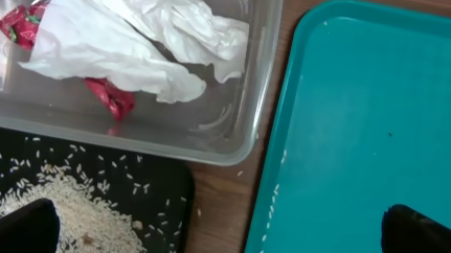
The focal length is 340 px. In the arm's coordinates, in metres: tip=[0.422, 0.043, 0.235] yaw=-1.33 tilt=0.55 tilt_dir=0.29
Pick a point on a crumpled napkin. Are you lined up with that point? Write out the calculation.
Crumpled napkin: pixel (127, 33)
Where the gripper would land: (226, 166)
Error right in the picture: about -0.091 m
Error up in the picture: about 0.110 m
Picture right, in the arm's axes = (cos(yaw), sin(yaw)) = (cos(-1.33), sin(-1.33)) = (0.238, -0.971)
Picture up, in the arm's axes = (-sin(yaw), cos(yaw)) = (0.971, 0.238)
Move = error right * picture right + error up * picture up = -0.091 * (0.238, -0.971) + 0.110 * (0.971, 0.238) = (0.085, 0.115) m
Target = tip + move = (0.422, 0.043) + (0.085, 0.115) = (0.507, 0.158) m
Length of the move = sqrt(0.085^2 + 0.115^2) = 0.143 m
Lined up (within 0.02 m)? 0.143 >= 0.02, so no
